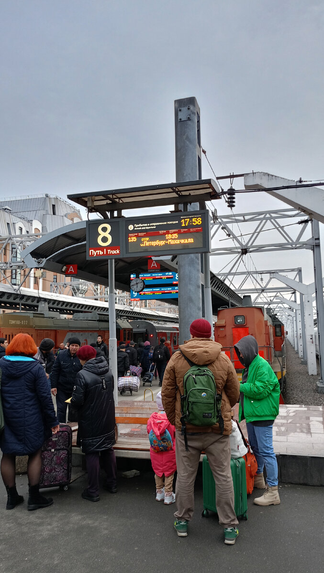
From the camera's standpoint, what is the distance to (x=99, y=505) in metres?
4.66

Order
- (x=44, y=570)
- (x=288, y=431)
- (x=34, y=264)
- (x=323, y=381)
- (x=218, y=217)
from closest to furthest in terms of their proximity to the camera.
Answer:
1. (x=44, y=570)
2. (x=288, y=431)
3. (x=34, y=264)
4. (x=323, y=381)
5. (x=218, y=217)

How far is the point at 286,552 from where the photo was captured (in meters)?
3.56

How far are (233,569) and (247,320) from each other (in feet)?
33.9

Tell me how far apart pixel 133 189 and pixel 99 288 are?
44.3 metres

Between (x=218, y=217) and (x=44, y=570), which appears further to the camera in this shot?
(x=218, y=217)

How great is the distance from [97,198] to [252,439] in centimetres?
478

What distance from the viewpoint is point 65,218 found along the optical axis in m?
56.4

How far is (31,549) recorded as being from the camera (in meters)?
3.73

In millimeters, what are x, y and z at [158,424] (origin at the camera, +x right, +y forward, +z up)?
(-43, 4828, -1567)

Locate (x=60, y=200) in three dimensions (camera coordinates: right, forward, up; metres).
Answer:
(-14.82, 61.84, 12.55)

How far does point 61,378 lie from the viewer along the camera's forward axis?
6.94 m

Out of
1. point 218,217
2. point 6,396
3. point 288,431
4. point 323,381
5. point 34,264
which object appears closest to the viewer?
point 6,396

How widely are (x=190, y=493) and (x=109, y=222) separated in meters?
5.00

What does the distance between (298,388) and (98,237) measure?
12.0 meters

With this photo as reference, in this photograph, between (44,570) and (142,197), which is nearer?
(44,570)

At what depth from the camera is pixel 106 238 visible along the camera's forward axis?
764 cm

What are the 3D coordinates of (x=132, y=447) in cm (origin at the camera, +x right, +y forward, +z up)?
(-37, 532, -201)

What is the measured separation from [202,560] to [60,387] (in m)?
4.10

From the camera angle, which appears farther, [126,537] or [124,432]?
[124,432]

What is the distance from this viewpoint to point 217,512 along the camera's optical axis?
157 inches

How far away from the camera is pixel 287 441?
5.91 meters

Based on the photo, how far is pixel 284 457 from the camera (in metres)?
5.21
